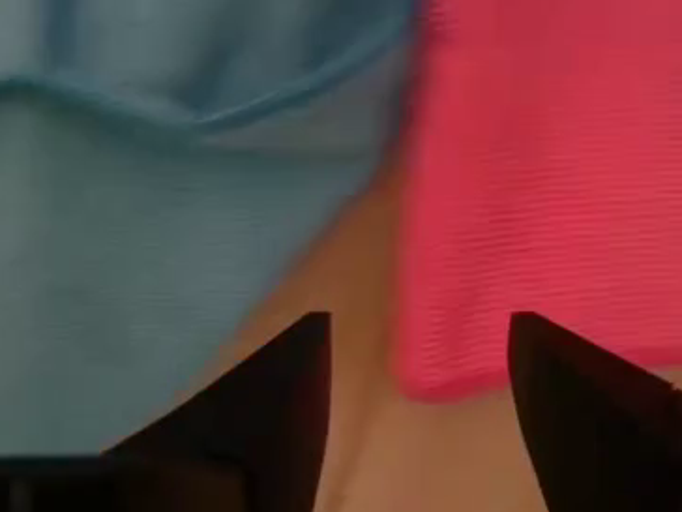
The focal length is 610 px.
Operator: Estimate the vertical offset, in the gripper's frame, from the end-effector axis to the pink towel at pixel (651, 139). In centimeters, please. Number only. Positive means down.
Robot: -2.4
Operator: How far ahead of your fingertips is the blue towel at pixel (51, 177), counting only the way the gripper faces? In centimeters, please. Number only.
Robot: 3.6
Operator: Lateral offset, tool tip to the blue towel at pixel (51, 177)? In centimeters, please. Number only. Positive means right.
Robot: -8.3
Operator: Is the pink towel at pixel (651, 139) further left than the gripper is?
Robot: no
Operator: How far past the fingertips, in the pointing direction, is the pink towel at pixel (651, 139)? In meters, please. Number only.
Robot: 0.067
